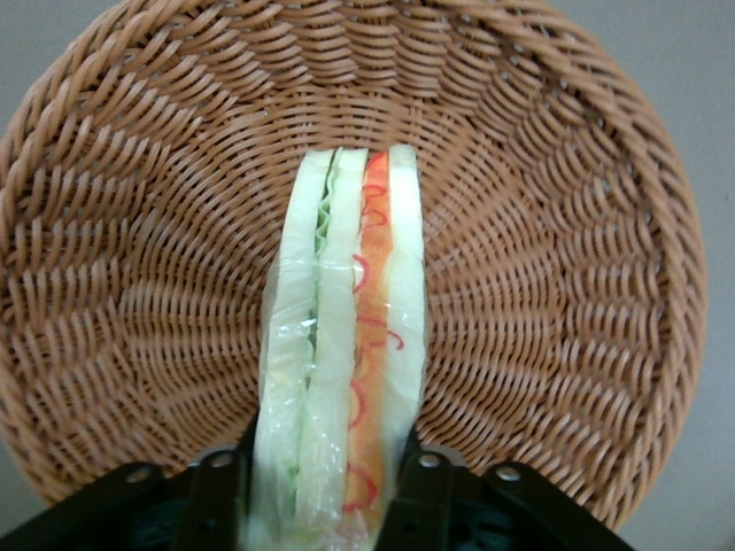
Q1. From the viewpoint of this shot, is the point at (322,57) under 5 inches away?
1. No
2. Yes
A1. 1.

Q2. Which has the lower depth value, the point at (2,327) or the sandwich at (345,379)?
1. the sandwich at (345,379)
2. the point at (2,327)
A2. 1.

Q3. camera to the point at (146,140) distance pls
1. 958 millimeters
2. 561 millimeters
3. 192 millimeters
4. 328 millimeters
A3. 3.

